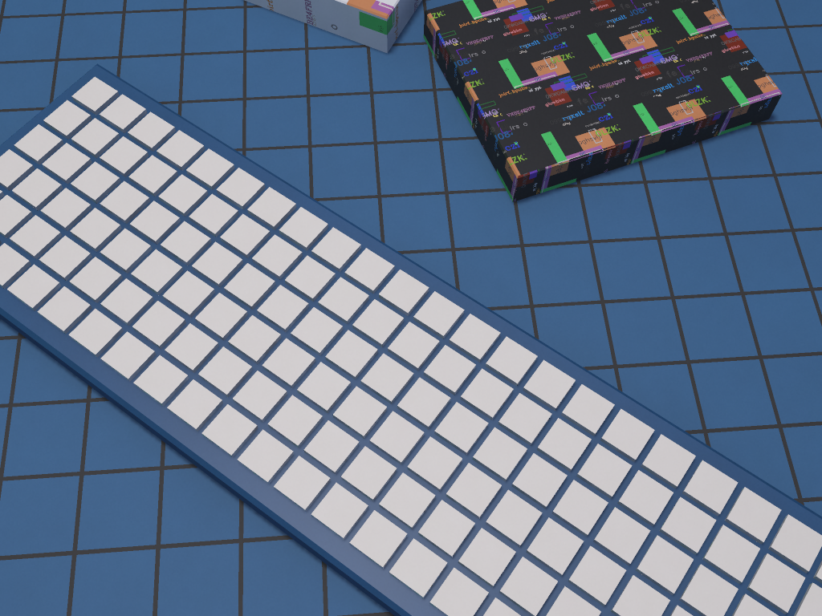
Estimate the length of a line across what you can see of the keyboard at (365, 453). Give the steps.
Actual size ≈ 13.0 cm
Opposite edges: (306, 548), (465, 293)
Size in pixels = √((465 − 306)² + (548 − 293)²) = 301 px
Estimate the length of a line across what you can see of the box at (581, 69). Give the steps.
Actual size ≈ 14.8 cm
Opposite edges: (462, 108), (727, 22)
Size in pixels = √((727 − 462)² + (108 − 22)²) = 279 px
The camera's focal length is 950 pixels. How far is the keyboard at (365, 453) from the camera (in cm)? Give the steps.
Depth = focal length × actual size / size in pixels = 950 × 13.0 / 301 = 41.0 cm
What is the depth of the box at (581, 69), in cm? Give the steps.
Depth = focal length × actual size / size in pixels = 950 × 14.8 / 279 = 50.4 cm
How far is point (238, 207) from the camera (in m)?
0.44
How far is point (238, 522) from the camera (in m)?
0.39
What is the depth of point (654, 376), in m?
0.42
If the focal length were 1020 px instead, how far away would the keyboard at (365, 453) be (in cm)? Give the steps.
Depth = focal length × actual size / size in pixels = 1020 × 13.0 / 301 = 44.1 cm
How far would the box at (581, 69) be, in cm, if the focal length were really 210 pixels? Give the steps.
Depth = focal length × actual size / size in pixels = 210 × 14.8 / 279 = 11.1 cm
